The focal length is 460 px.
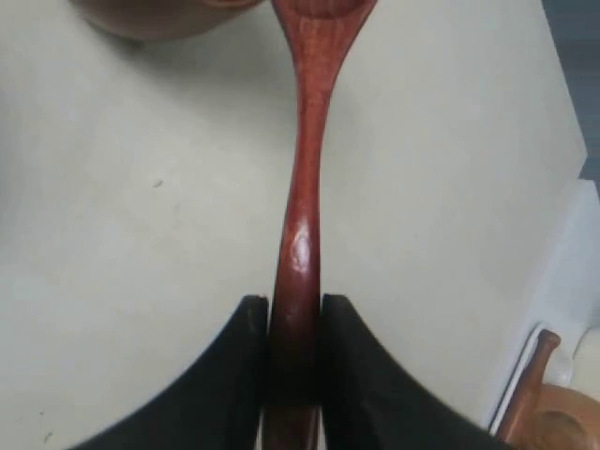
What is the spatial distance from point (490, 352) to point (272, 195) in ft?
1.198

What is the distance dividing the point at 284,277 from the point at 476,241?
38.0 cm

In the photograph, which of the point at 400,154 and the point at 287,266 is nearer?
the point at 287,266

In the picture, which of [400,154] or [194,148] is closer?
[194,148]

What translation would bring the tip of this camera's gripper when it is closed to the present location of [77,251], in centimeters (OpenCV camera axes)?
(-9.6, -1.2, 8.3)

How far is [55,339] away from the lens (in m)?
0.204

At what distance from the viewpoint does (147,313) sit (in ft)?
0.757

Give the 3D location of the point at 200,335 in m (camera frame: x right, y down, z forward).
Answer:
(-0.054, 0.070, 0.253)

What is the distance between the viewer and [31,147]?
18.5cm

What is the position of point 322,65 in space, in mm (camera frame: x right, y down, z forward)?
(6, -37, 122)

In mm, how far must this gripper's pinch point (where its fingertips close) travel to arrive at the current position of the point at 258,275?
155

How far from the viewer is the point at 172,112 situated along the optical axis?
221mm

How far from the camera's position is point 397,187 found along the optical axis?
348 mm

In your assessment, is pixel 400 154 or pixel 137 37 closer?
pixel 137 37

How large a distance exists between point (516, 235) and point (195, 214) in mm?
386

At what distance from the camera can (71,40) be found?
188 mm

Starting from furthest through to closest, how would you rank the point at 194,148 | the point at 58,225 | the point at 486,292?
1. the point at 486,292
2. the point at 194,148
3. the point at 58,225

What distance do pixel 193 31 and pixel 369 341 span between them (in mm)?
116

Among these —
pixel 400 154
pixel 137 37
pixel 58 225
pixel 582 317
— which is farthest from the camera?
pixel 582 317

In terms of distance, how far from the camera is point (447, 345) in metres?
0.442

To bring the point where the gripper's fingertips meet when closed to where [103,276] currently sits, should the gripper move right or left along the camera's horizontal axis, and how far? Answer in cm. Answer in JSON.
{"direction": "left", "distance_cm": 8.9}

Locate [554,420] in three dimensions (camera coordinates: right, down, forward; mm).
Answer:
(301, 252, 548)

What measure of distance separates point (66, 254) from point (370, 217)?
202 millimetres

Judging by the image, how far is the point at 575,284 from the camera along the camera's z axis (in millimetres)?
630

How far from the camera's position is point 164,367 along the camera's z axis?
24.2 centimetres

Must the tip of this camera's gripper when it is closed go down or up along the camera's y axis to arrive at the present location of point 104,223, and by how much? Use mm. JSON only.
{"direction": "up", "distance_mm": 24}

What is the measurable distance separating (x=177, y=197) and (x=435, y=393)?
13.27 inches
